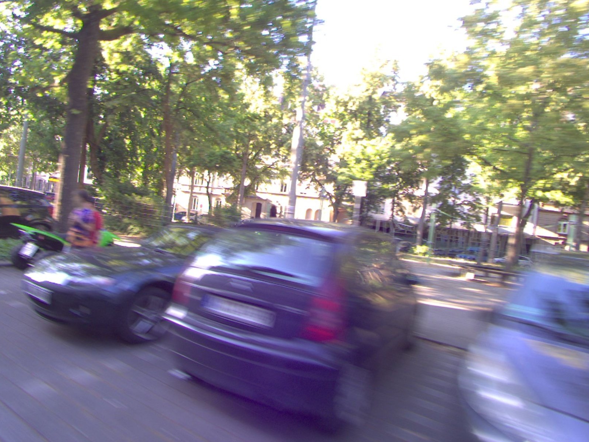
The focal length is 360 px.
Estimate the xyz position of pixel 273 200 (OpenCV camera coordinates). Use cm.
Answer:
(-299, -270, 5147)

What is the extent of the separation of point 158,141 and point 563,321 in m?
26.6

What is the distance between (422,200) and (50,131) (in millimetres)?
31857

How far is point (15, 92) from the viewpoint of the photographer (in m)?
15.8

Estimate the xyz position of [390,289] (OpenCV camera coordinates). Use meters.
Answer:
(0.93, 0.64, 3.47)

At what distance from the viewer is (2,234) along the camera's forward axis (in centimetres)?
909

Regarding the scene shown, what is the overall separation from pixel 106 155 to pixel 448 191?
101ft

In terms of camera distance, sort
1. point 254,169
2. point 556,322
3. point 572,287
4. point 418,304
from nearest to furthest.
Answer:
1. point 572,287
2. point 556,322
3. point 418,304
4. point 254,169

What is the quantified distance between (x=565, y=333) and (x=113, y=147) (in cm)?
2659

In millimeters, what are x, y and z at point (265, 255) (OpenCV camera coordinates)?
(-232, 267, 2973)

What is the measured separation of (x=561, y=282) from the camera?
8.54ft

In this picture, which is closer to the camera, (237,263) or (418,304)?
(237,263)

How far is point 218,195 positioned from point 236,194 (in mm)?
12554

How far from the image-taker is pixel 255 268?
9.61 ft

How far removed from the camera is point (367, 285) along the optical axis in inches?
115

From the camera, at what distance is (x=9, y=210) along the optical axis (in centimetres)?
922

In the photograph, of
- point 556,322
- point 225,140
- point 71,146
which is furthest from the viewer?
point 225,140

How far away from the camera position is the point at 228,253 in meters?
3.18

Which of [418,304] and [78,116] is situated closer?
[418,304]

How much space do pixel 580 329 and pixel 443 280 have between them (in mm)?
8380

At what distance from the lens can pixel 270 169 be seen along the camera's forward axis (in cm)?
4516

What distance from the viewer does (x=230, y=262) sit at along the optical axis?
2.97m

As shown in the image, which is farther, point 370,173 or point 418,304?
point 370,173
